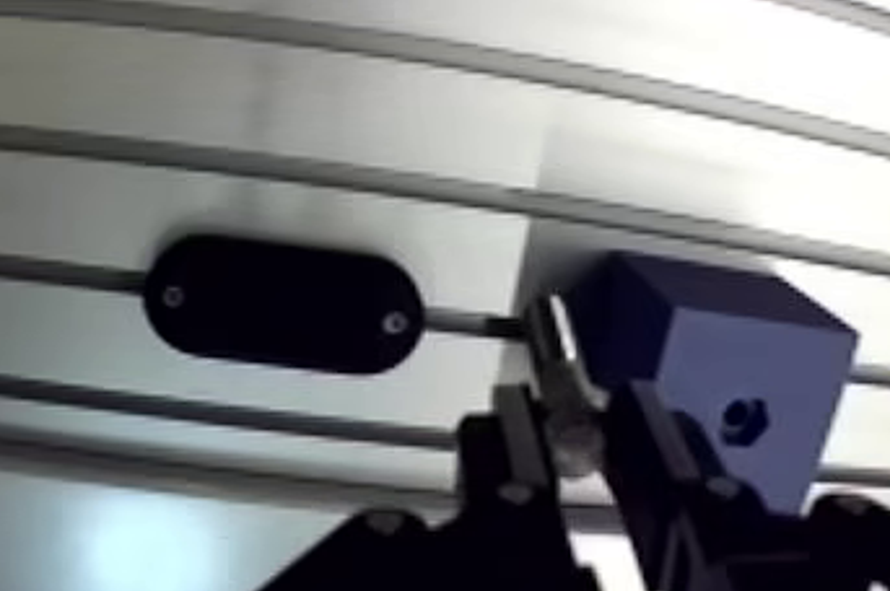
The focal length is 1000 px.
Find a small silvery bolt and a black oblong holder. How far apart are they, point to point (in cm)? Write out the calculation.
Small silvery bolt: at (559, 359), depth ≈ 18.7 cm
Black oblong holder: at (286, 304), depth ≈ 35.9 cm
Difference in the image plane ≈ 7.2 cm
Depth difference = 35.9 - 18.7 = 17.2 cm
Distance = sqrt(difference in the image plane^2 + depth difference^2) = sqrt(7.2^2 + 17.2^2) = 18.6 cm
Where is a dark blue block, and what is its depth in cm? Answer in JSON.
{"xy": [735, 364], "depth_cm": 32.0}
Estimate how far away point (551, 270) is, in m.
0.378
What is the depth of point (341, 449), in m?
0.396
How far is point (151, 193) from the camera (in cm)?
35.5
